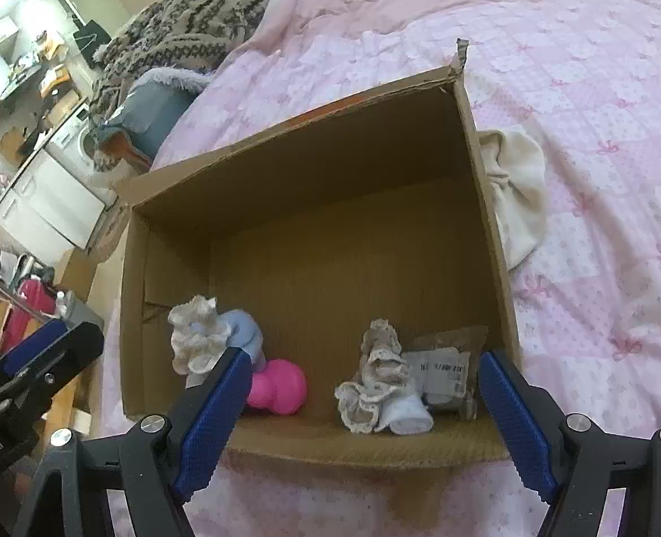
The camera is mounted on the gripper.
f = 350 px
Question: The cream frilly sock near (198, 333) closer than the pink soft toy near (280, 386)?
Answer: Yep.

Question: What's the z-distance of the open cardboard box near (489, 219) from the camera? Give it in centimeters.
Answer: It's about 13.5 centimeters away.

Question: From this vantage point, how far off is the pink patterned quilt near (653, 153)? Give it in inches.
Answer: Maybe 8.4 inches.

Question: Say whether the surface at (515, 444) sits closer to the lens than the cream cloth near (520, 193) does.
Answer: Yep.

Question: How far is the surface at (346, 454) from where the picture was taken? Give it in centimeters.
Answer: It's roughly 15.7 centimeters from the lens.

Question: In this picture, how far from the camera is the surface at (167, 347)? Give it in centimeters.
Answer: Roughly 29.2 centimeters.

